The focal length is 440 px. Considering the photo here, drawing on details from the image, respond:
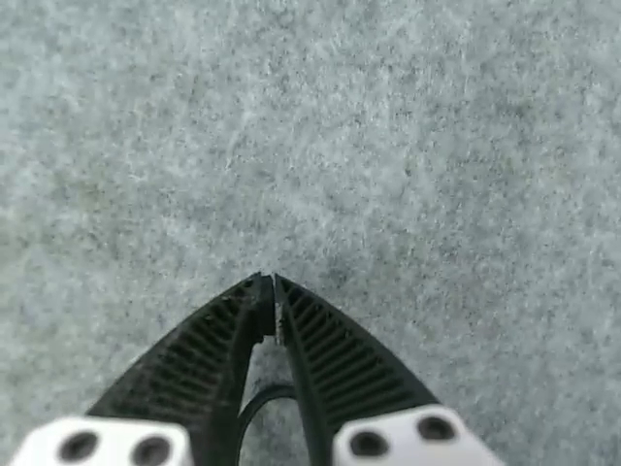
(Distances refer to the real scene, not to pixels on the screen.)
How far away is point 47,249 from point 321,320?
81mm

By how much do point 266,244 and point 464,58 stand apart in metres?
0.089

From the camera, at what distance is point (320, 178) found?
13.9cm

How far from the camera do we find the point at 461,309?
0.144 m

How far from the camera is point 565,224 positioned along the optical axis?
15.0 cm

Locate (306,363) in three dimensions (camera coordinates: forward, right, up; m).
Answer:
(0.095, 0.000, -0.030)

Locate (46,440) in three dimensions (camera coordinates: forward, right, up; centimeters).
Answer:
(7.1, -4.2, -3.4)

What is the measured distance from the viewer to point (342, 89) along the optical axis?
14.1 centimetres

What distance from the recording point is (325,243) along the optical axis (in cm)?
13.9

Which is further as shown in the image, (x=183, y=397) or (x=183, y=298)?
(x=183, y=298)

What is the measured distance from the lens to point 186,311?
13.2 centimetres

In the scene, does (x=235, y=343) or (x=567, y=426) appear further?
(x=567, y=426)

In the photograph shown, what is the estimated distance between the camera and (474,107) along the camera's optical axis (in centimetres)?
14.6

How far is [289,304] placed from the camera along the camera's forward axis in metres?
0.116

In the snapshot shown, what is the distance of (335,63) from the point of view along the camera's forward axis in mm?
140

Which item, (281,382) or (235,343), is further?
(281,382)

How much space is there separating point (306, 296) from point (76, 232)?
69 millimetres

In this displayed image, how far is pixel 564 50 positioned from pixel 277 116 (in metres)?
0.101

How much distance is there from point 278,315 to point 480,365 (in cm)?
7.3

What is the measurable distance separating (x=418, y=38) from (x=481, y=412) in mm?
124

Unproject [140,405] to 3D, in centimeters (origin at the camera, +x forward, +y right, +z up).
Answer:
(8.3, -3.1, -3.3)
